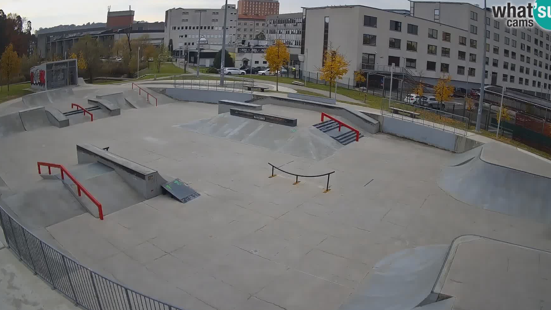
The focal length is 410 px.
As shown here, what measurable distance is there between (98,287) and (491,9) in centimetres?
7296

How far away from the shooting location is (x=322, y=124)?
2375 cm

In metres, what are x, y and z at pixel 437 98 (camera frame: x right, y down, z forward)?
(12.80, -4.49, 32.76)

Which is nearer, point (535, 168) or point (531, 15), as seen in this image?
point (535, 168)

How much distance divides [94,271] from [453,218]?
36.2 feet

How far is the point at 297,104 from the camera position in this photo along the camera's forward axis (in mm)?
30339

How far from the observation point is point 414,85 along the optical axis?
4403 centimetres

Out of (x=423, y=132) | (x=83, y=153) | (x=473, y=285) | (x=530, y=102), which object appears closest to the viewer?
(x=473, y=285)

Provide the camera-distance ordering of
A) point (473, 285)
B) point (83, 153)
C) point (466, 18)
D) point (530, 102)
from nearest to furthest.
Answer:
1. point (473, 285)
2. point (83, 153)
3. point (530, 102)
4. point (466, 18)

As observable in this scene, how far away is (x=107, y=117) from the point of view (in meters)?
28.6

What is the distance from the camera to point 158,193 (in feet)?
47.3

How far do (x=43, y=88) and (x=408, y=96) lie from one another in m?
32.5

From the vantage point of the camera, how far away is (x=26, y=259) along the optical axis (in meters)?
8.62

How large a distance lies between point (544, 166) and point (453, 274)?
35.0 feet

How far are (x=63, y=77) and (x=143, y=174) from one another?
93.9ft

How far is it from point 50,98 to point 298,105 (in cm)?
1968

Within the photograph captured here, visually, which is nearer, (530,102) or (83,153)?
(83,153)

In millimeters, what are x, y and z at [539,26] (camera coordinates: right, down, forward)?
(47829, -23246, 75246)

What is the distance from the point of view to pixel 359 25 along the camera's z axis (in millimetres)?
46364

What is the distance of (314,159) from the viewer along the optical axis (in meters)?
19.5

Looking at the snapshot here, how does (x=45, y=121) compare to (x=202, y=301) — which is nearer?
(x=202, y=301)

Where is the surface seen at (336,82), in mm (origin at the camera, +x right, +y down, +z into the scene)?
(5054, -6028, 34552)

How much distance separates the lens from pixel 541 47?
78553 millimetres
